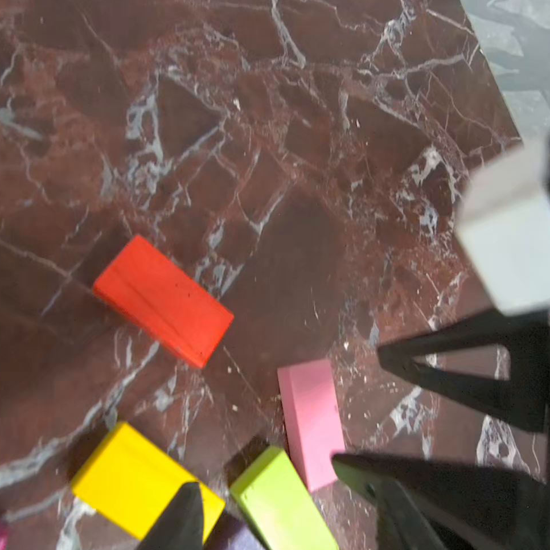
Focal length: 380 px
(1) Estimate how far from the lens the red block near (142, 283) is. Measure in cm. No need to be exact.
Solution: roughly 17 cm
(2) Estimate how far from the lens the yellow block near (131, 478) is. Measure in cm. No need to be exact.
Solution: roughly 16 cm
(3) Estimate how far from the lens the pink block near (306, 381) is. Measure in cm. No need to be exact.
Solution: roughly 22 cm
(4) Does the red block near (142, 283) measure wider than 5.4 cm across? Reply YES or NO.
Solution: NO
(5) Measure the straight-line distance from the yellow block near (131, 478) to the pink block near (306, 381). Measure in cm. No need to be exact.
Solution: roughly 10 cm
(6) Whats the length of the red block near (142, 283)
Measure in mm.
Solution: roughly 59 mm
